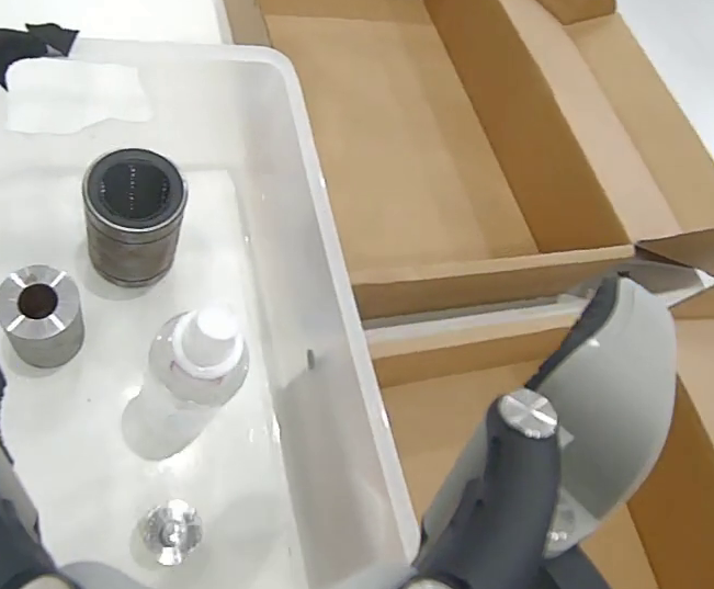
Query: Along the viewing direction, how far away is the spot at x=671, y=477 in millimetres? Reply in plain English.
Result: Looks like 339 mm.
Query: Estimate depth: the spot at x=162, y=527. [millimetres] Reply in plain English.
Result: 214 mm from the camera.
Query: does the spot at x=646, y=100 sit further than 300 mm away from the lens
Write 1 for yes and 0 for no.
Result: 1
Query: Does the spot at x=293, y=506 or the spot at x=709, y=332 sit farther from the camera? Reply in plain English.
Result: That's the spot at x=709, y=332.
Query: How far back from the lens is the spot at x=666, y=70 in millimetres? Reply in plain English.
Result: Looks like 1854 mm.
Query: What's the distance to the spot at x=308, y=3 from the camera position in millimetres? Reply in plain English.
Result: 437 mm or so.
